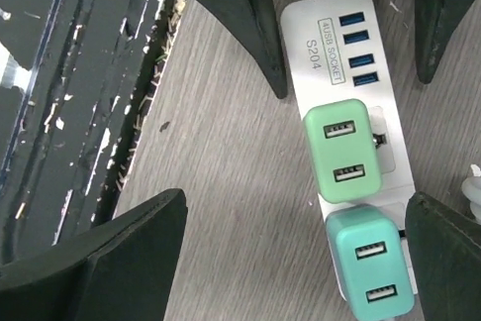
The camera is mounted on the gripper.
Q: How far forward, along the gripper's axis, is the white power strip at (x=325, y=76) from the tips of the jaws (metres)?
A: 0.085 m ahead.
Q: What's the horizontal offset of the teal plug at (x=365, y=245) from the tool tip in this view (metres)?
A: Close to 0.029 m to the right.
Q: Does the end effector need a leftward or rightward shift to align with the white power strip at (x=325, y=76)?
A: Should be right.
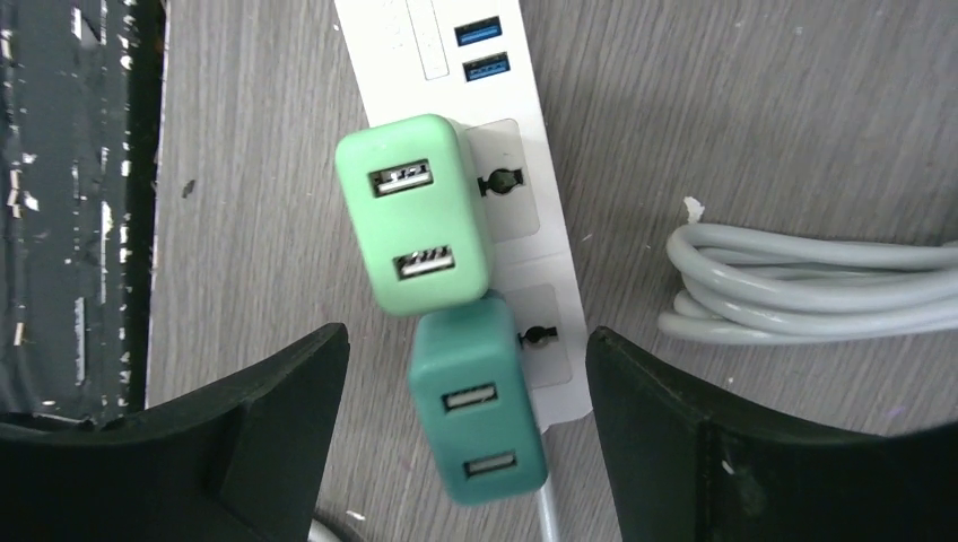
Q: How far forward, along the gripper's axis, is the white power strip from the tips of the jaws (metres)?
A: 0.051 m ahead.
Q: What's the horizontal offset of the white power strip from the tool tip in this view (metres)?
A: Close to 0.014 m to the left.
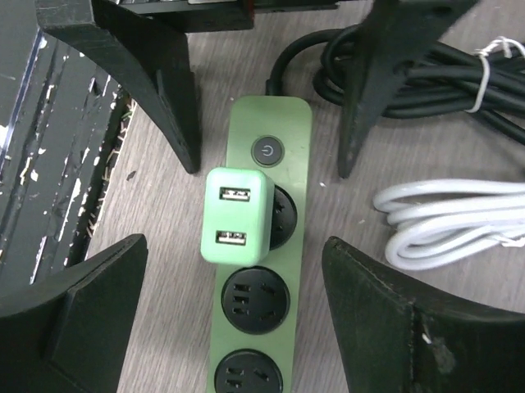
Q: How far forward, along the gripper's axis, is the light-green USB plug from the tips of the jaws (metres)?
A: 0.014 m ahead.
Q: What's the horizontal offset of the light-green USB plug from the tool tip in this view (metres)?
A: Close to 0.003 m to the right.
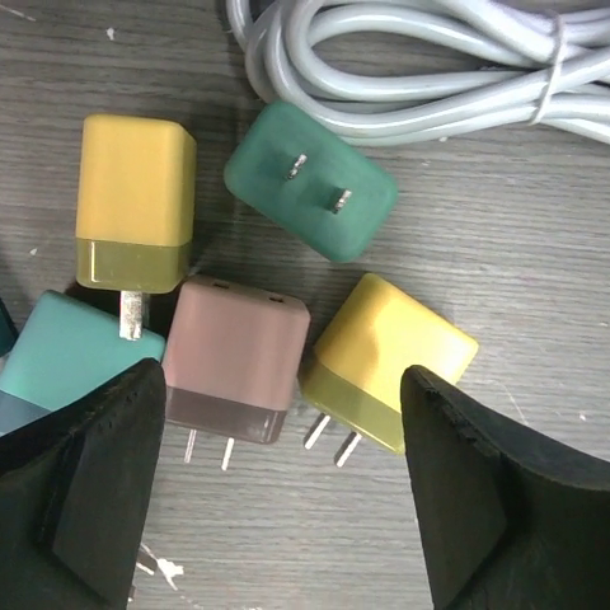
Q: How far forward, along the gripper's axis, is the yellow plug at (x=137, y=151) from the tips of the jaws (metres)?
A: 0.036 m ahead.
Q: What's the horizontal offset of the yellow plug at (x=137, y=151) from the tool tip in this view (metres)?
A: Close to 0.035 m to the left.
